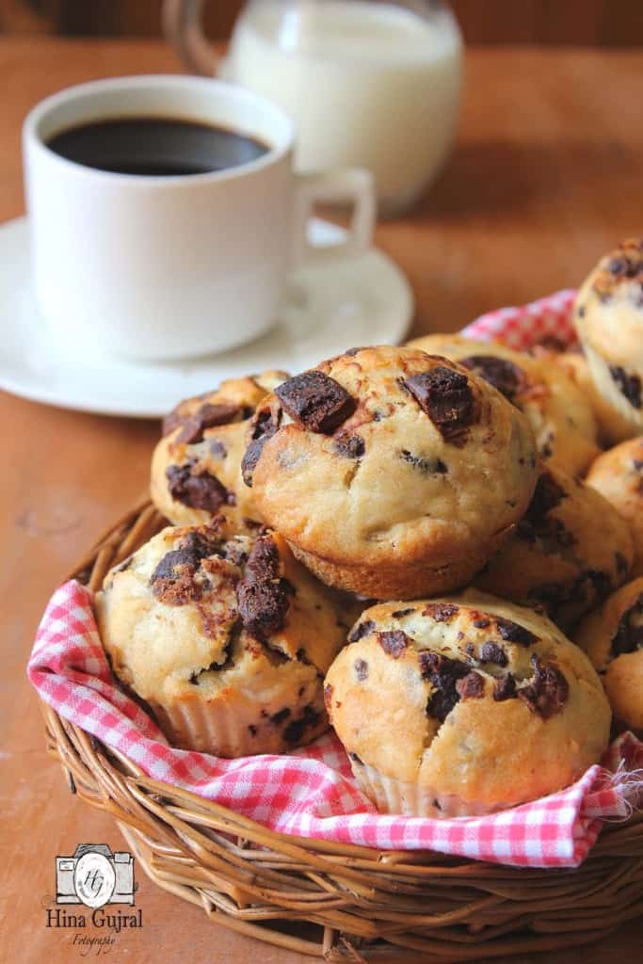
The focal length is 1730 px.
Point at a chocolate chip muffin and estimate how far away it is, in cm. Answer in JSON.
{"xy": [391, 471], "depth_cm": 38.3}
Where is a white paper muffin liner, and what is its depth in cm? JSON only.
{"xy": [233, 727], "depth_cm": 40.1}
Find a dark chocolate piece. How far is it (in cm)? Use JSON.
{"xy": [264, 591], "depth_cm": 39.8}
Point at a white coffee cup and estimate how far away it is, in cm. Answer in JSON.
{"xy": [173, 223], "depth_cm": 54.8}
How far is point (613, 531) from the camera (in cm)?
42.3
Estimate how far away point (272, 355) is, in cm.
59.2
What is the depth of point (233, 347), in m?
0.593
